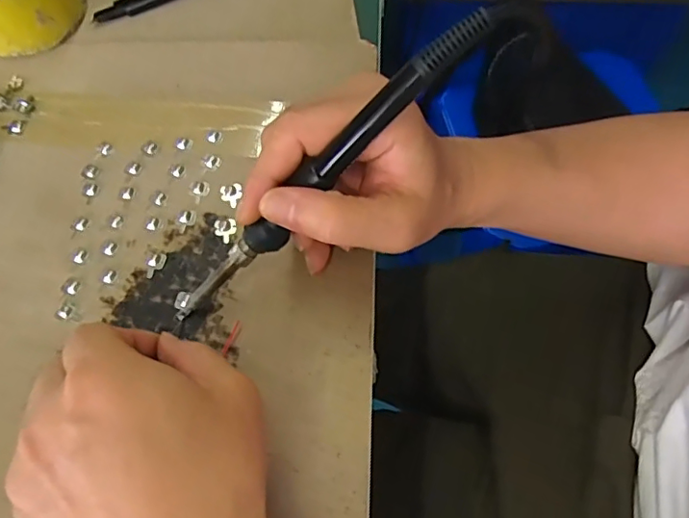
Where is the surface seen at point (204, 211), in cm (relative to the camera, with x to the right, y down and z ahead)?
(-8.4, -2.9, 32.7)

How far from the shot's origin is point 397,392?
0.575 metres

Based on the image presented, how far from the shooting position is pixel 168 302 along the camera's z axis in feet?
0.994

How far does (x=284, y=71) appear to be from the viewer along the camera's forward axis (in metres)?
0.369

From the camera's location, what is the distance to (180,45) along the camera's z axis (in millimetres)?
383

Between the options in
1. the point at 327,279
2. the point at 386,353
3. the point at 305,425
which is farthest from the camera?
the point at 386,353

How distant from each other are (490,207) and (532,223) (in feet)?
0.134

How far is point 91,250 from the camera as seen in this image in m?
0.317

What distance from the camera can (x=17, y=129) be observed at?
35.5 cm

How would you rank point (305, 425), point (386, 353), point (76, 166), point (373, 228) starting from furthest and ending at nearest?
point (386, 353), point (76, 166), point (305, 425), point (373, 228)

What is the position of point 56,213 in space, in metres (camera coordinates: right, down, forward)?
(-0.174, -0.028, 0.328)

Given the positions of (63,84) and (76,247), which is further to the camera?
(63,84)

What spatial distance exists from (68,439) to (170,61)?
0.908ft

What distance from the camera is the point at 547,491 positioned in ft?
1.289

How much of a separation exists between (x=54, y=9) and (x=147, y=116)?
0.107 metres

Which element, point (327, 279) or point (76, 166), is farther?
point (76, 166)

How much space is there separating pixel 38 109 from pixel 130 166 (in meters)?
0.084

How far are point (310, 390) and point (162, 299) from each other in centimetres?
9.7

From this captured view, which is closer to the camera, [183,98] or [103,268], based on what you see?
[103,268]

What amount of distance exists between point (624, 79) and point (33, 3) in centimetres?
71.2

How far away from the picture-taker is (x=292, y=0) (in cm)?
39.1

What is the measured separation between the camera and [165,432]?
0.191 meters

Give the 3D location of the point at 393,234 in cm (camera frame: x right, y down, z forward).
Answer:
(2.2, -1.1, 24.8)
